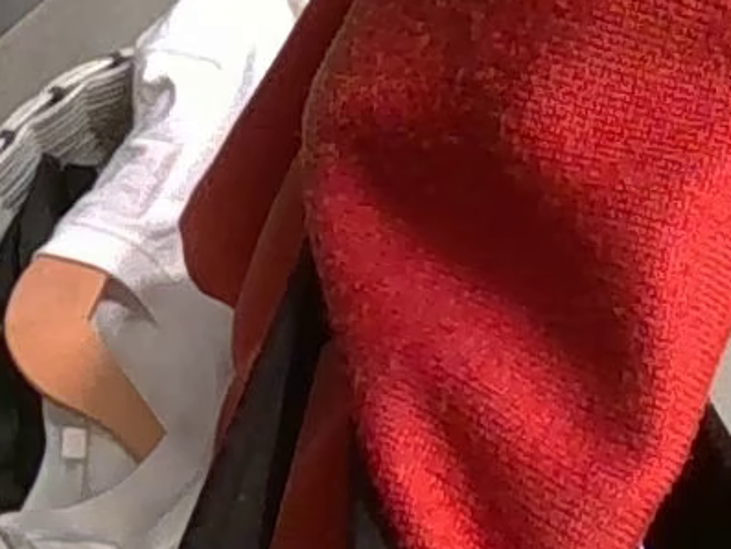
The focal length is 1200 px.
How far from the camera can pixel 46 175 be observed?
72.4 cm

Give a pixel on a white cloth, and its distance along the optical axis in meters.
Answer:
(199, 72), 0.699 meters

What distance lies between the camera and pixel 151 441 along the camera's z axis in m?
0.641

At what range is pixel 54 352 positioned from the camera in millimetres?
644

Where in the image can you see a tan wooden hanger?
(70,343)

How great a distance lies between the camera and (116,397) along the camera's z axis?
25.36 inches

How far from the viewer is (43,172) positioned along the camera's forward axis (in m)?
0.722

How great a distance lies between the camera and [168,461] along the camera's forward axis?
64.0 cm
